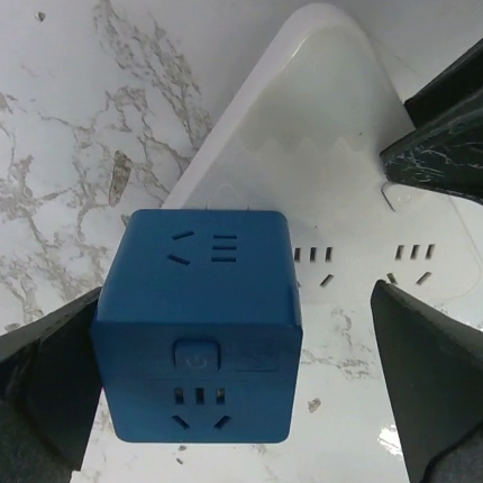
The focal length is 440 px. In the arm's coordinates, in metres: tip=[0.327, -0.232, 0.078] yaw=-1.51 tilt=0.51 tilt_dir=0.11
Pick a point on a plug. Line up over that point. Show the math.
Plug: at (196, 331)
Spot straight below the gripper: (244, 292)
Error right in the picture ≈ -0.012 m
Error up in the picture ≈ 0.006 m (measured parallel to the ground, though from here the point appears below the landing spot)
Picture right, in the arm's axes = (cos(yaw), sin(yaw)) = (cos(-1.51), sin(-1.51)) = (0.061, -0.998)
Picture up, in the arm's axes = (-sin(yaw), cos(yaw)) = (0.998, 0.061)
Move = error right × picture right + error up × picture up = -0.012 × (0.061, -0.998) + 0.006 × (0.998, 0.061) = (0.005, 0.012) m
Target = tip + move = (0.327, -0.232) + (0.005, 0.012) = (0.332, -0.220) m
Length of the move = √(0.005² + 0.012²) = 0.013 m
Lined up before moving (within 0.02 m)? 0.013 < 0.02, so yes
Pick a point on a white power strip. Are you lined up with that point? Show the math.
White power strip: at (299, 139)
Spot straight below the gripper: (244, 292)
Error right in the picture ≈ 0.019 m
Error up in the picture ≈ 0.048 m
Picture right, in the arm's axes = (cos(yaw), sin(yaw)) = (cos(-1.51), sin(-1.51)) = (0.061, -0.998)
Picture up, in the arm's axes = (-sin(yaw), cos(yaw)) = (0.998, 0.061)
Move = error right × picture right + error up × picture up = 0.019 × (0.061, -0.998) + 0.048 × (0.998, 0.061) = (0.049, -0.016) m
Target = tip + move = (0.327, -0.232) + (0.049, -0.016) = (0.376, -0.248) m
Length of the move = √(0.049² + (-0.016)²) = 0.052 m
Lined up (within 0.02 m)? 0.052 ≥ 0.02, so no
